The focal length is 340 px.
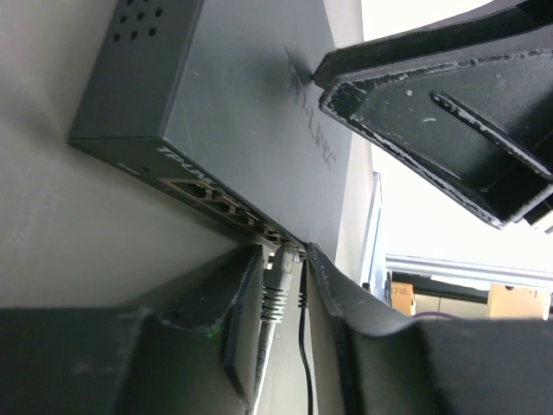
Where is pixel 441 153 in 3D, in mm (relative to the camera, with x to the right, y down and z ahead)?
(57, -19, 119)

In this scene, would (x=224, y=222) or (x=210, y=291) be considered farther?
(x=224, y=222)

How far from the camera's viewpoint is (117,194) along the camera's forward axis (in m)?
0.08

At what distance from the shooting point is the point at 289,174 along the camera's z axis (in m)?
0.12

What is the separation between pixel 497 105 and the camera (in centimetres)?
10.8

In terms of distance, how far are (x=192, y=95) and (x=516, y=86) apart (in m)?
0.10

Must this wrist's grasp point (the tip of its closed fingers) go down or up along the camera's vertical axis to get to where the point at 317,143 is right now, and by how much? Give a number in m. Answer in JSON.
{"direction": "up", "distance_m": 0.047}

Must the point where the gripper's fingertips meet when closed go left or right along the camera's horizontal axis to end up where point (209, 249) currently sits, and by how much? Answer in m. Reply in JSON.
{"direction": "left", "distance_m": 0.025}

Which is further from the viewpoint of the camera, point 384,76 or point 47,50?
point 384,76

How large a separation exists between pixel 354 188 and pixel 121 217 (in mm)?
338

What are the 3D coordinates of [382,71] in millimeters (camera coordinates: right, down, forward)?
(32, -42, 104)

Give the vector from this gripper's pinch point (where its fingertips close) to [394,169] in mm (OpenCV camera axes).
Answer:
(209, -90, 473)

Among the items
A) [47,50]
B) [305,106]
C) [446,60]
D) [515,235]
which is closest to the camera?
[47,50]

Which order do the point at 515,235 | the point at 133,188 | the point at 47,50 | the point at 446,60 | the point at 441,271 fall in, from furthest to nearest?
the point at 441,271 > the point at 515,235 > the point at 446,60 > the point at 133,188 > the point at 47,50

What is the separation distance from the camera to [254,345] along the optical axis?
10.5 cm

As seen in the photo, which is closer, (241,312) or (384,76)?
(241,312)

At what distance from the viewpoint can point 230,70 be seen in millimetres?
77

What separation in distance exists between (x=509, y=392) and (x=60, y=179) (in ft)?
0.24

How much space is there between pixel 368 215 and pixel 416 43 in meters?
0.44

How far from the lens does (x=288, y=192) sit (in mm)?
118

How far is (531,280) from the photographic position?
0.68 metres

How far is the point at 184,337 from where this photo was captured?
0.04 m

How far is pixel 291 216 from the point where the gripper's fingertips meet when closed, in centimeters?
3.1

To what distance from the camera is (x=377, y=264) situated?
65.9 cm

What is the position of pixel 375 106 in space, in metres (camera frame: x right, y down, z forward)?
(0.031, -0.033, 0.111)

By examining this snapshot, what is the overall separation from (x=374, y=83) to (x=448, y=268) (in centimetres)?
75.2

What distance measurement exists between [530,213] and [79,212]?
0.14 metres
